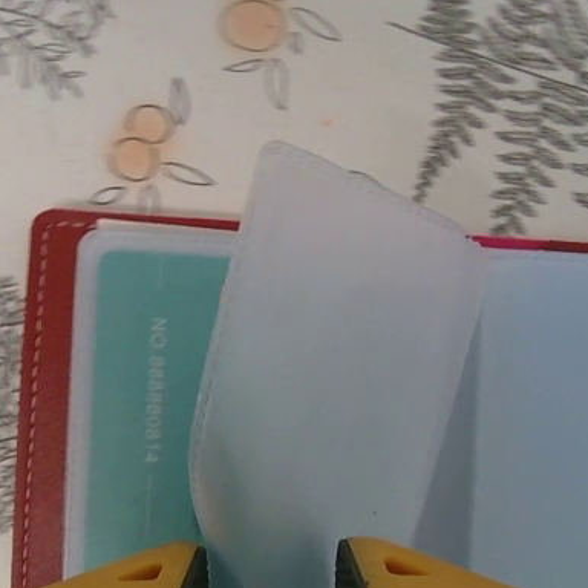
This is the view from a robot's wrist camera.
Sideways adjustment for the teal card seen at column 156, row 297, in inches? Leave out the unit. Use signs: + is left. 0.9
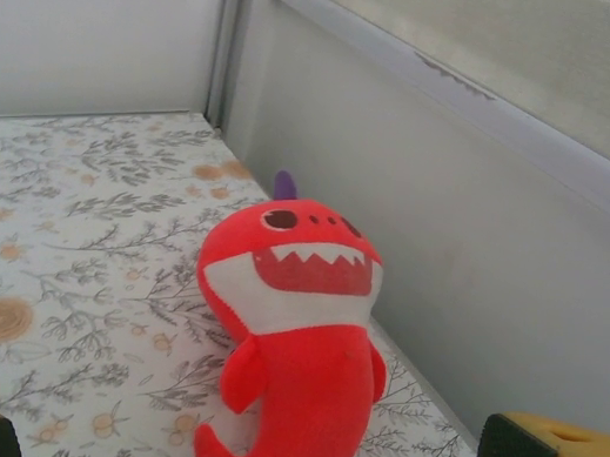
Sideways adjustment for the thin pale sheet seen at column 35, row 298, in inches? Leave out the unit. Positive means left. 5.9
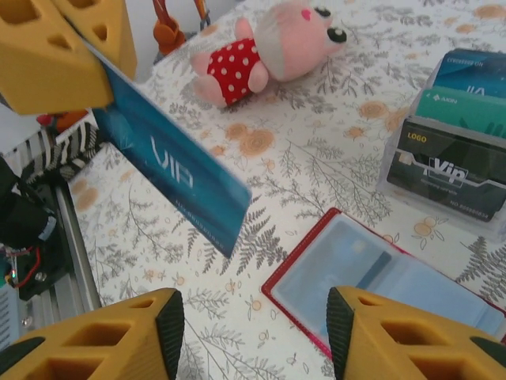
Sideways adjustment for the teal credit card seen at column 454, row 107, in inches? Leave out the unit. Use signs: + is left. -6.5
